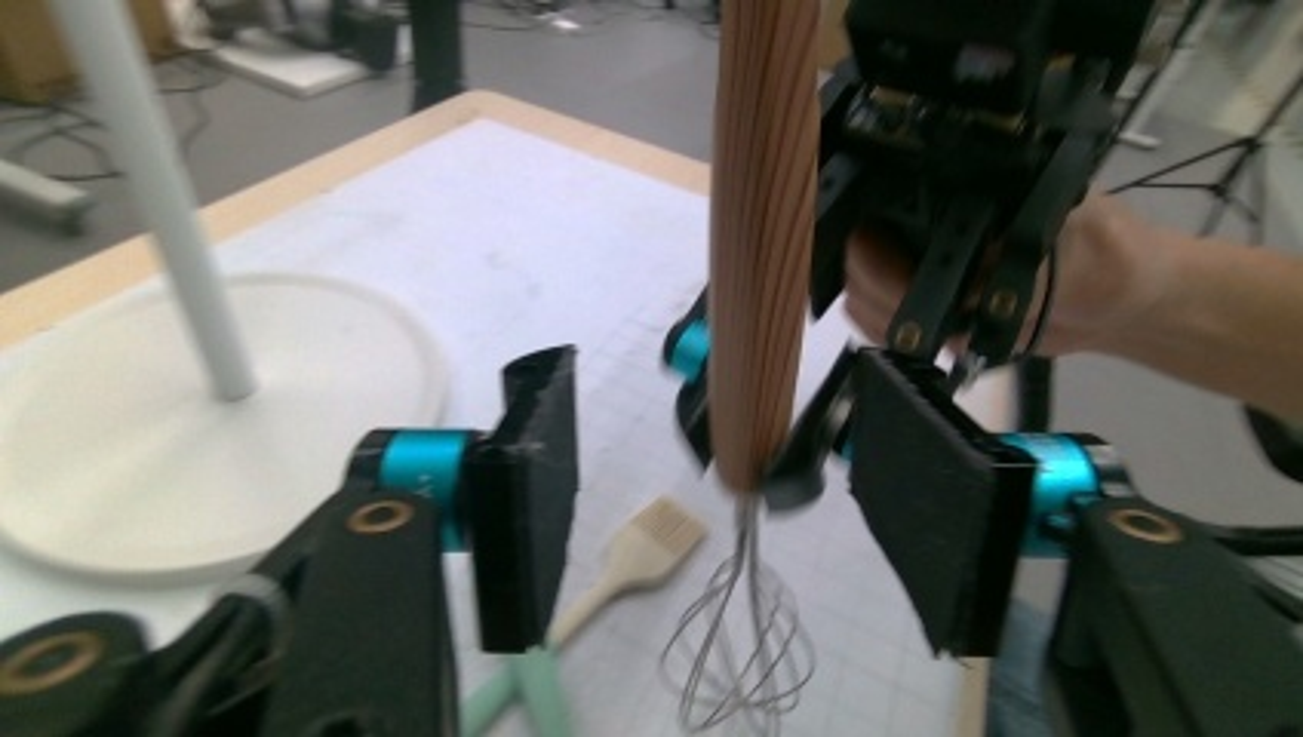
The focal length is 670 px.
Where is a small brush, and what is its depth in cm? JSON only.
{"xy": [637, 554], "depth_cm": 30.9}
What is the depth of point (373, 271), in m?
0.443
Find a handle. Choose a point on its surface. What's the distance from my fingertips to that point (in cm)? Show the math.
Where the fingertips would meet: at (708, 412), depth ≈ 11.4 cm
Handle: at (760, 231), depth ≈ 11.2 cm
Ahead = object depth − fingertip depth = 11.2 − 11.4 = -0.2 cm
Right of the fingertips ≈ 0.9 cm
Down from the fingertips ≈ -3.0 cm
Straight-line distance = √(ahead² + right² + down²) = √((-0.2)² + 0.9² + (-3.0)²) = 3.1 cm
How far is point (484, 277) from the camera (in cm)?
45.6
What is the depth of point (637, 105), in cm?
218.5
